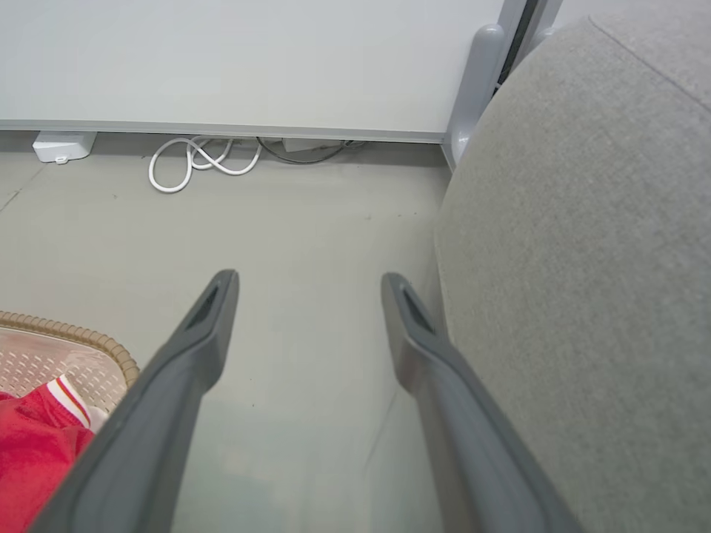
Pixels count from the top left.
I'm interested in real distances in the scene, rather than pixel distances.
Please determine how far apart the spot at [690, 441] and the spot at [677, 247] are. About 2.5 inches.
how far is the spot at [316, 497] from the spot at [688, 24] in real life About 16.7 inches.
How far does the camera sit from the spot at [531, 310]? About 7.9 inches.
